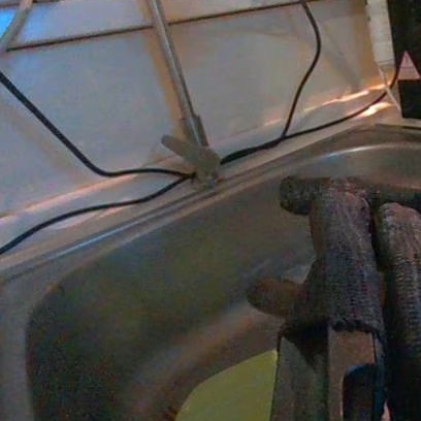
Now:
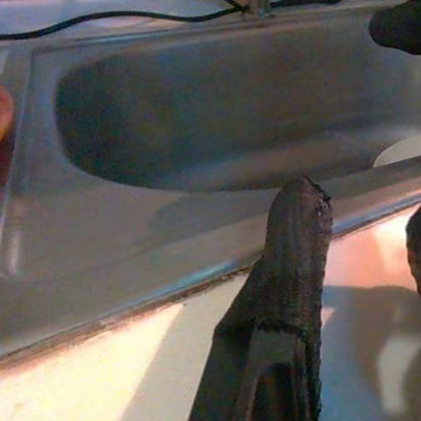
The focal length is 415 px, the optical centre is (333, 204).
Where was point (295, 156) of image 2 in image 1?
hidden
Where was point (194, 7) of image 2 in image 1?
[143, 188]
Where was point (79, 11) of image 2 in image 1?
[34, 222]
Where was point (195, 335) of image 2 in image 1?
out of view
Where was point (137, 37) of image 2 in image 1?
[94, 239]
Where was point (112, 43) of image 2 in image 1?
[71, 253]
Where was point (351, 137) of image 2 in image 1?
hidden
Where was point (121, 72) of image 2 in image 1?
[83, 282]
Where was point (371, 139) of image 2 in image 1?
hidden
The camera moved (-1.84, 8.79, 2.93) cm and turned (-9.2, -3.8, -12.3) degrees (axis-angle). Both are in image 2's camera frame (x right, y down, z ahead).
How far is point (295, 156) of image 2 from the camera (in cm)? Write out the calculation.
Same point in image 1: hidden, so can't triangulate
Depth by eye ≈ 55.7 cm
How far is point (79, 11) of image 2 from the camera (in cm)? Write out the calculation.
Same point in image 1: (34, 222)
Lens distortion: too large to triangulate
Depth by eye ≈ 45.1 cm
